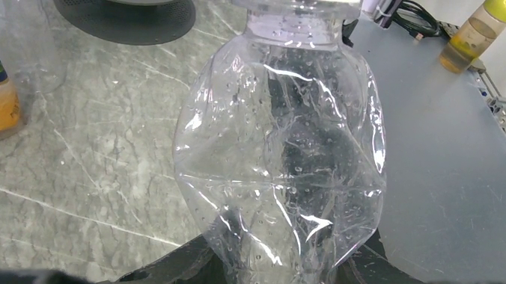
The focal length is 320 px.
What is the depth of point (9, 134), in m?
0.344
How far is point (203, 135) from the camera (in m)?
0.086
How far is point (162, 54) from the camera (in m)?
0.475
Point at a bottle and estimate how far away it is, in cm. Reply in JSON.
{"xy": [472, 40], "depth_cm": 68.7}
